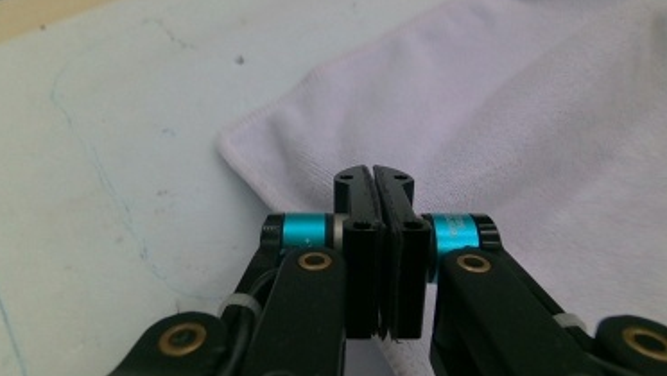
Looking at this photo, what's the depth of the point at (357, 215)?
Its depth is about 3.5 in.
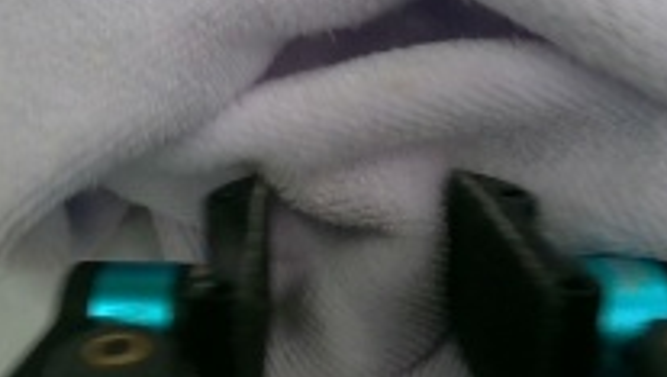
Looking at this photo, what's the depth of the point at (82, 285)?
Its depth is about 3.1 in.
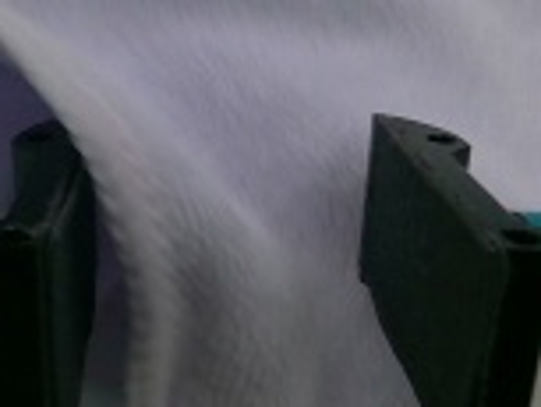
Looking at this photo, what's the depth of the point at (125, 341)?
Its depth is about 4.0 in.
